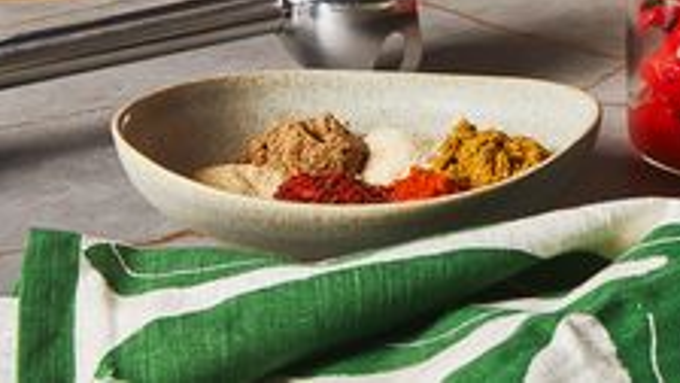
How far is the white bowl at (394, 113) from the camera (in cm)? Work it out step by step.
Opposite edges: (111, 144), (594, 144)
Physical span ≈ 19.5 cm
Span in pixels = 594 − 111 = 483 px
Focal length ≈ 4320 px
Distance = focal length × physical span ÷ span in pixels = 4320 × 19.5 ÷ 483 = 174.4 cm
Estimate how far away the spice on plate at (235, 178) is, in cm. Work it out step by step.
Opposite edges: (198, 171), (278, 187)
Physical span ≈ 3.3 cm
Span in pixels = √((278 − 198)² + (187 − 171)²) = 82 px
Distance = focal length × physical span ÷ span in pixels = 4320 × 3.3 ÷ 82 = 173.9 cm
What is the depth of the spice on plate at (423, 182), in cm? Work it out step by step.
Opposite edges: (385, 189), (457, 179)
Physical span ≈ 2.8 cm
Span in pixels = √((457 − 385)² + (189 − 179)²) = 73 px
Distance = focal length × physical span ÷ span in pixels = 4320 × 2.8 ÷ 73 = 165.7 cm
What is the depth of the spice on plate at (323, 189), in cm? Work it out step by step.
Opposite edges: (275, 189), (387, 191)
Physical span ≈ 4.3 cm
Span in pixels = √((387 − 275)² + (191 − 189)²) = 112 px
Distance = focal length × physical span ÷ span in pixels = 4320 × 4.3 ÷ 112 = 165.9 cm
